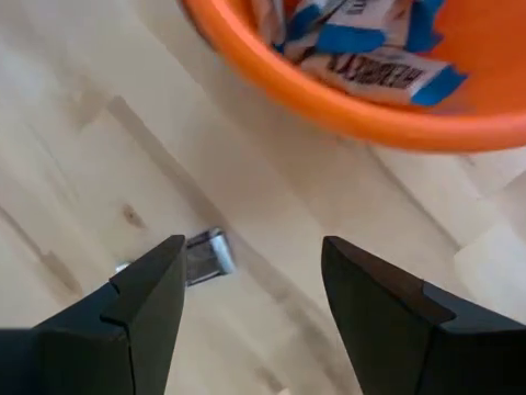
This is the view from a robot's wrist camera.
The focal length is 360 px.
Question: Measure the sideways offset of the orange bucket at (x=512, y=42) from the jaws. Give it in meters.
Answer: 0.112 metres to the right

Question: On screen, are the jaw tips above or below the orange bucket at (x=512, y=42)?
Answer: Below

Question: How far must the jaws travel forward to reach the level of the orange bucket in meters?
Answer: Roughly 0.071 metres

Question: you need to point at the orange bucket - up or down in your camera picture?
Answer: Up

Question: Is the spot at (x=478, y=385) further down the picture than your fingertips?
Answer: Yes

